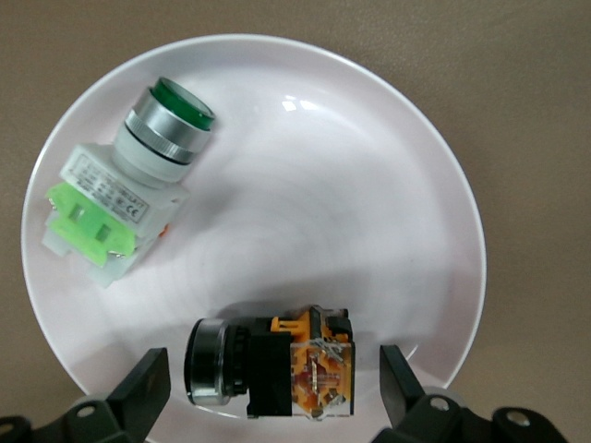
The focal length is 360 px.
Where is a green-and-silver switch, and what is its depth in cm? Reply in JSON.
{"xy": [129, 198], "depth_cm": 12.4}
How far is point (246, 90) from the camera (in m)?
0.135
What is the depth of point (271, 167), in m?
0.145
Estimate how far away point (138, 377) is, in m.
0.125
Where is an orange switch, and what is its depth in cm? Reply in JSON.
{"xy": [269, 370], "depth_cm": 13.9}
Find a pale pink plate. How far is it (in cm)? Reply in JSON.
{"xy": [323, 185], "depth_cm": 14.6}
